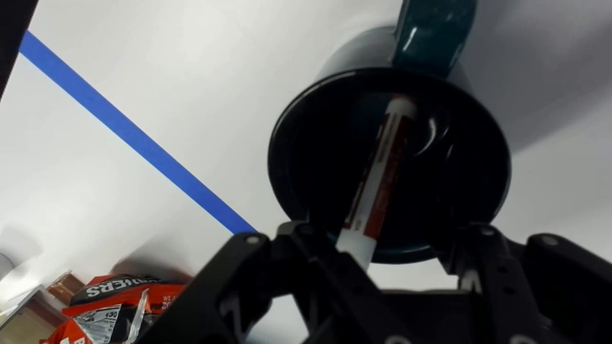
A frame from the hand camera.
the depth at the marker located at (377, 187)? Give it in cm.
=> 16.8
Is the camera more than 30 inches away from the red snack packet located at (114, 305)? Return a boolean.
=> False
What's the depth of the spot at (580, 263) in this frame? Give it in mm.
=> 105
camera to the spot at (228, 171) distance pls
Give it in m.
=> 0.297
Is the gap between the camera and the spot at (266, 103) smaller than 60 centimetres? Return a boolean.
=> True
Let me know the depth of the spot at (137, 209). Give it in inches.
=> 13.7
